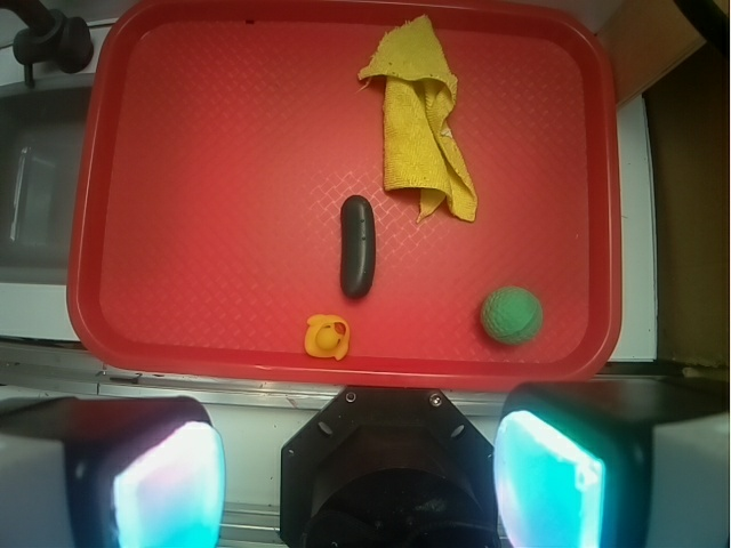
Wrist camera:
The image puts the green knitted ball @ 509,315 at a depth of 247 millimeters.
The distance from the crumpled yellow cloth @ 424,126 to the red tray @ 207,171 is 168 millimeters.
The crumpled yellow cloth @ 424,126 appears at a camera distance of 270 millimeters.
